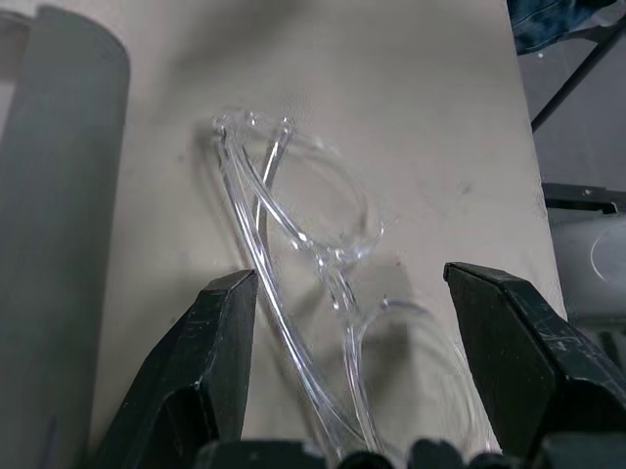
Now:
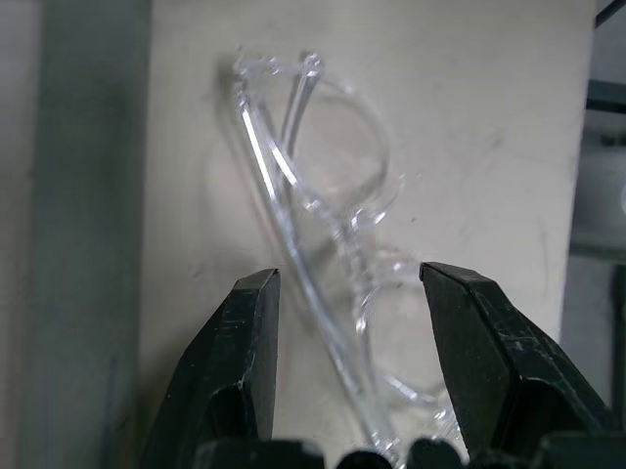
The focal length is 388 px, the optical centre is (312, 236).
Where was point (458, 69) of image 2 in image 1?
[416, 130]
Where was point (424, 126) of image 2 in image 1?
[394, 178]
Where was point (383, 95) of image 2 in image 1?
[352, 152]
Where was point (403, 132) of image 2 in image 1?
[375, 183]
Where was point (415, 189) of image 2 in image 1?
[395, 234]
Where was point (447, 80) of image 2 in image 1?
[408, 139]
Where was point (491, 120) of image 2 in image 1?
[455, 170]
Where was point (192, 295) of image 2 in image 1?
hidden
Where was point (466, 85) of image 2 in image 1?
[425, 142]
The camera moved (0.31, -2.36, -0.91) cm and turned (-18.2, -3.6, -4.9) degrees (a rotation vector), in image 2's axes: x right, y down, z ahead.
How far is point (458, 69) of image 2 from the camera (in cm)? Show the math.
Match in image 1: (416, 130)
Lens distortion: small
With the camera's turn undone = (416, 130) rotated by (18.2, 3.6, 4.9) degrees = (477, -12)
Parallax in y = -12 − 69 = -81 px
Pixels from centre = -12 − 236 = -248 px
Depth = (focal length × move down − pixels from centre × move ahead) ÷ parallax = (388 × (-2.36) − (-248) × (-0.91)) ÷ (-81) = (-915.68 − 225.68) ÷ (-81) = -1141.36 ÷ (-81) = 14.1 cm
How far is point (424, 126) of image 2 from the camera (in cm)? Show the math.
Match in image 1: (394, 178)
Lens distortion: small
With the camera's turn undone = (394, 178) rotated by (18.2, 3.6, 4.9) degrees = (441, 48)
Parallax in y = 48 − 126 = -78 px
Pixels from centre = 48 − 236 = -188 px
Depth = (focal length × move down − pixels from centre × move ahead) ÷ parallax = (388 × (-2.36) − (-188) × (-0.91)) ÷ (-78) = (-915.68 − 171.08) ÷ (-78) = -1086.76 ÷ (-78) = 13.9 cm
